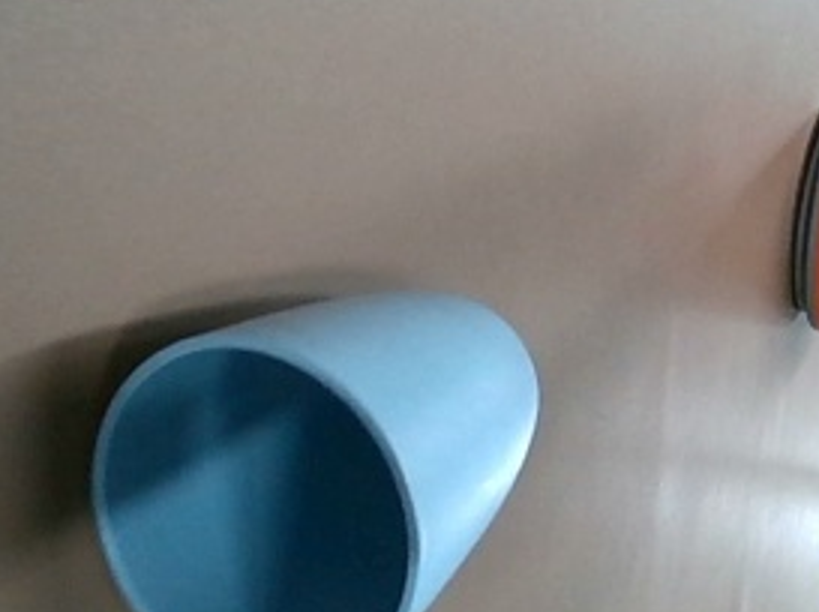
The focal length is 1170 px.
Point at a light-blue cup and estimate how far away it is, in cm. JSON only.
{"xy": [304, 463], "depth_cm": 28.5}
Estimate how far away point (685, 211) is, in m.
0.585
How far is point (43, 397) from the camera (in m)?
0.226
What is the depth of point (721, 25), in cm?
59.5
